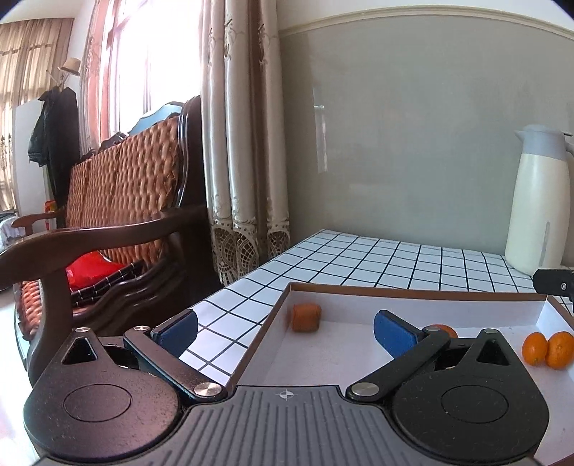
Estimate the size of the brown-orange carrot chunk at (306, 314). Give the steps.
Real size ≈ 3.0 cm
Endpoints: (306, 332), (307, 303)
Size in the image = √((307 − 306)² + (332 − 303)²) = 29 px
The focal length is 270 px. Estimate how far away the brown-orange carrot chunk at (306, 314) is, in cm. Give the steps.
Depth = focal length × real size ÷ size in the image = 270 × 3.0 ÷ 29 = 27.9 cm
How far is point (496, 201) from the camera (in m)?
0.424
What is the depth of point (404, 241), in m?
0.562
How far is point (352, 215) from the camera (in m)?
0.614
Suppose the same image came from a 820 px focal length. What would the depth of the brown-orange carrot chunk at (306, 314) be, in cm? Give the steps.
Depth = focal length × real size ÷ size in the image = 820 × 3.0 ÷ 29 = 84.8 cm
